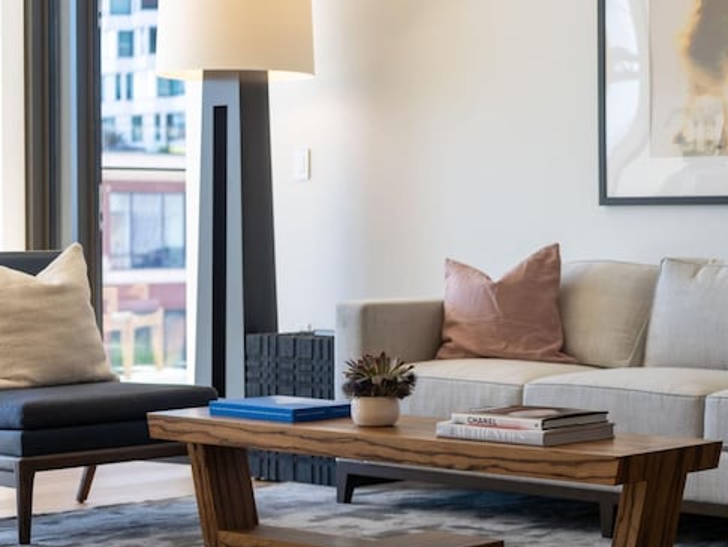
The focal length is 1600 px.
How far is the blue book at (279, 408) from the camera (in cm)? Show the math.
Edges: (209, 404), (350, 413)
Physical size ≈ 36.1 cm
Size in the image = √((350 − 209)² + (413 − 404)²) = 141 px
Depth = focal length × physical size ÷ size in the image = 1600 × 36.1 ÷ 141 = 409.6 cm
